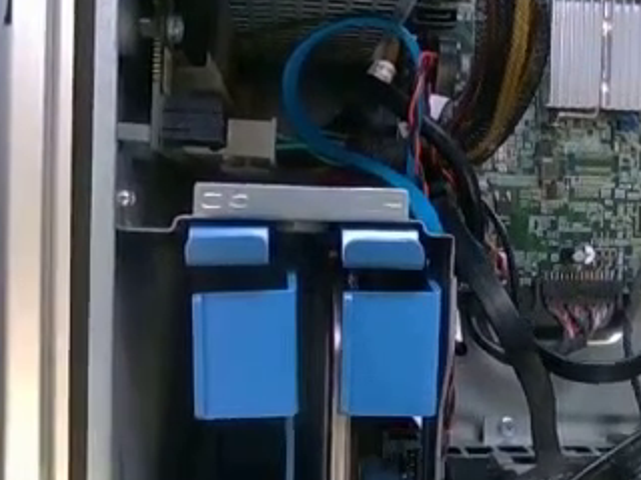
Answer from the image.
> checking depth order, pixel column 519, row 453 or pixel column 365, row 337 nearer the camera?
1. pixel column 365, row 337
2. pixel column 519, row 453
1
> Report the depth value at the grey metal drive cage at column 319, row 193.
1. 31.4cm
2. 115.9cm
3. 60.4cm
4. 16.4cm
4
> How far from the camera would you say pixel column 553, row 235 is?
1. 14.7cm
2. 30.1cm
2
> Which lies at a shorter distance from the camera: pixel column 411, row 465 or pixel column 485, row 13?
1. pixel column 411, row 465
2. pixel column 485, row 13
1
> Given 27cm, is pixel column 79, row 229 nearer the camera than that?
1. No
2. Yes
2
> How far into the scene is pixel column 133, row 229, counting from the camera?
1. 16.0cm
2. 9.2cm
1
